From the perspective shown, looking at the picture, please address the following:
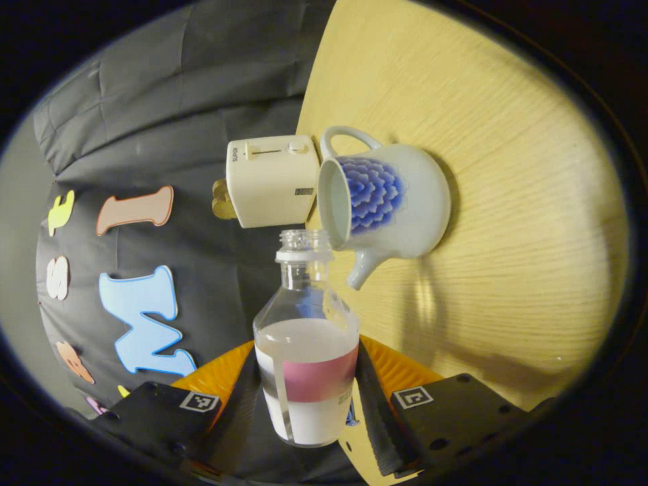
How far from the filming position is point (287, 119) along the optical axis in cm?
59.3

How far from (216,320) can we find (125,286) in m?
0.317

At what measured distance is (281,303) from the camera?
0.106 metres

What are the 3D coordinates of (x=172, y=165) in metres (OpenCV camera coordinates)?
(-0.499, -0.304, 0.547)

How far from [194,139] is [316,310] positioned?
30.04 inches

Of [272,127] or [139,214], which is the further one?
[272,127]

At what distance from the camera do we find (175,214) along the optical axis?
513mm

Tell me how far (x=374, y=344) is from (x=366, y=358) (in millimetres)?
17

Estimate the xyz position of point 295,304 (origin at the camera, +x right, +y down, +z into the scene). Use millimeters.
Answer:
(-14, 35, 104)

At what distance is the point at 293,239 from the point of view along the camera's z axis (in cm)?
11.0

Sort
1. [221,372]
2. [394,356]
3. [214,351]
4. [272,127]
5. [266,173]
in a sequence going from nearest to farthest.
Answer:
[221,372]
[394,356]
[266,173]
[214,351]
[272,127]

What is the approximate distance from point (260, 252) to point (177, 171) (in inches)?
16.92

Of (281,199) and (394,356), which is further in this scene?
(281,199)

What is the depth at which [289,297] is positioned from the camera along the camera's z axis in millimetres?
107

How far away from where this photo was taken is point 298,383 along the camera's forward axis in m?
0.088

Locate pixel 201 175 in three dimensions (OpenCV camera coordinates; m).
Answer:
(-0.375, -0.244, 0.562)

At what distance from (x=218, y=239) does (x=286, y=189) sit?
0.966 feet

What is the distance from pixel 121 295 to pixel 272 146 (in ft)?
2.058

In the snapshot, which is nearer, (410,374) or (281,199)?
(410,374)

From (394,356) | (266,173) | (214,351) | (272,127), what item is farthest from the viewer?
(272,127)

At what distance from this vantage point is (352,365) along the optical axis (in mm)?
100

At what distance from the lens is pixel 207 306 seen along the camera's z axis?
1.543ft

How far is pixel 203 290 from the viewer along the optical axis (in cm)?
47.8
